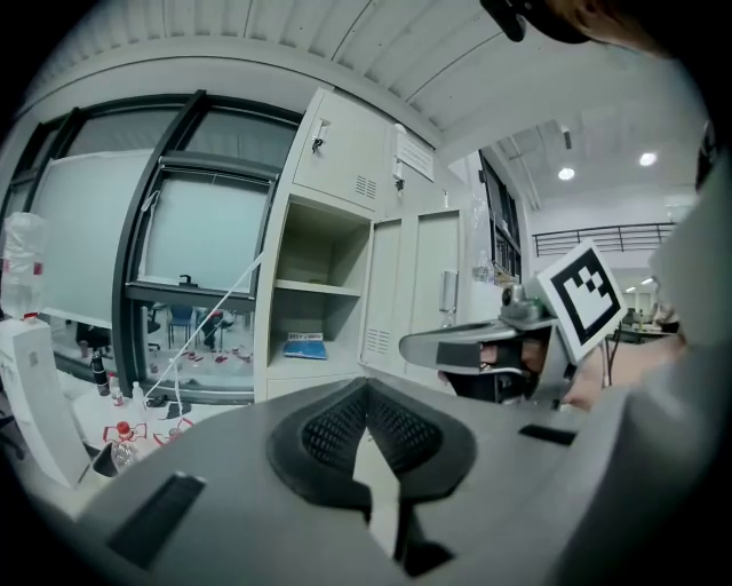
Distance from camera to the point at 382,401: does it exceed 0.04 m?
Yes.
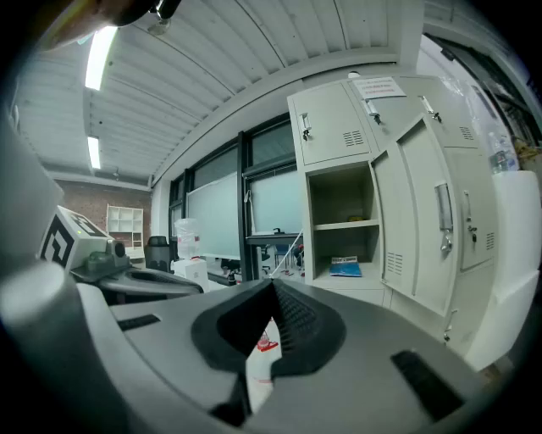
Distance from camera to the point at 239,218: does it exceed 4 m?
No.
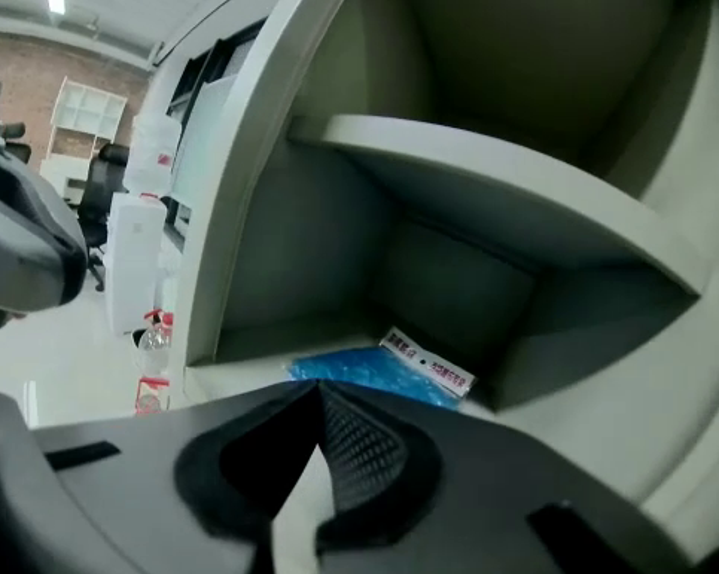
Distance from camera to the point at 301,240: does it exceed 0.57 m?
No.
